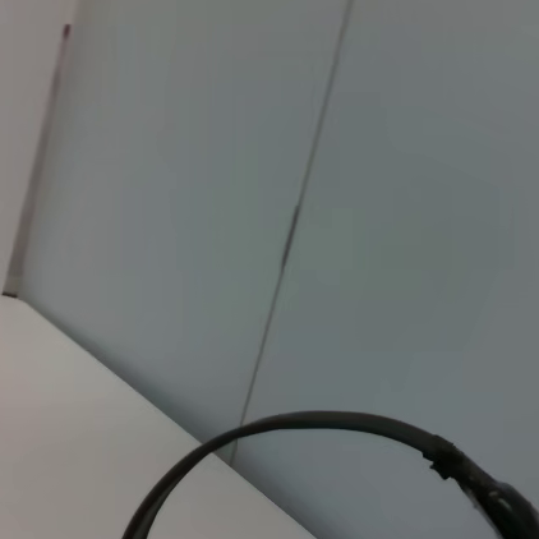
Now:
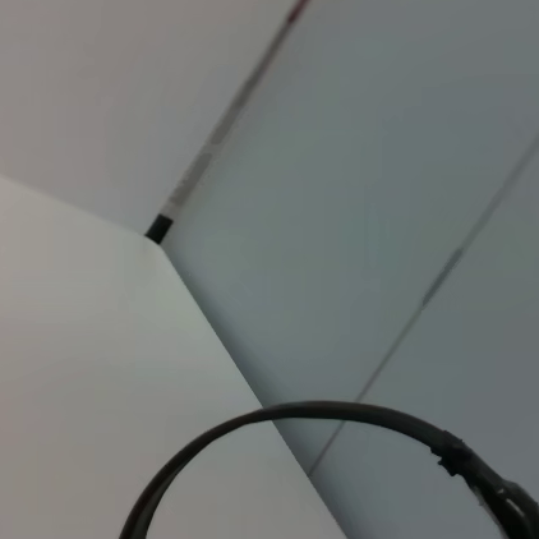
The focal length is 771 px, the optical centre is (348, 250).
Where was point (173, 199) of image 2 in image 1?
[15, 256]
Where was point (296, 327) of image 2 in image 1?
[175, 330]
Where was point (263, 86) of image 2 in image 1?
[67, 110]
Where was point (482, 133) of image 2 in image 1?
[281, 92]
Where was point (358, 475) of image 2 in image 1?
[273, 444]
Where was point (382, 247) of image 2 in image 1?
[228, 227]
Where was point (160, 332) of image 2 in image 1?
[41, 382]
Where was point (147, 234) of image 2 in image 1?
[3, 292]
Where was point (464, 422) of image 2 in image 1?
[348, 360]
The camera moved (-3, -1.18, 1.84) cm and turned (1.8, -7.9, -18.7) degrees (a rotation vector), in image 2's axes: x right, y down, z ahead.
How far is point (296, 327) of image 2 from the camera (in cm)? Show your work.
Same point in image 1: (175, 330)
Lens distortion: small
Corrected for the turn = (175, 330) rotated by (-1.8, 7.9, 18.7) degrees = (262, 310)
Shift in x = 262 - 296 = -34 px
Pixels from centre = 262 - 348 = -86 px
Depth = (focal length * move right - pixels from centre * move ahead) / shift = (771 * (-3) - (-86) * 1.84) / (-34) = (-2313 - (-158.24)) / (-34) = -2154.76 / (-34) = 63.4 cm
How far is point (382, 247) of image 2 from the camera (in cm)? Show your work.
Same point in image 1: (228, 227)
Lens distortion: small
Corrected for the turn = (228, 227) rotated by (-1.8, 7.9, 18.7) degrees = (343, 231)
Shift in x = 343 - 382 = -39 px
Pixels from centre = 343 - 348 = -5 px
Depth = (focal length * move right - pixels from centre * move ahead) / shift = (771 * (-3) - (-5) * 1.84) / (-39) = (-2313 - (-9.2)) / (-39) = -2303.8 / (-39) = 59.1 cm
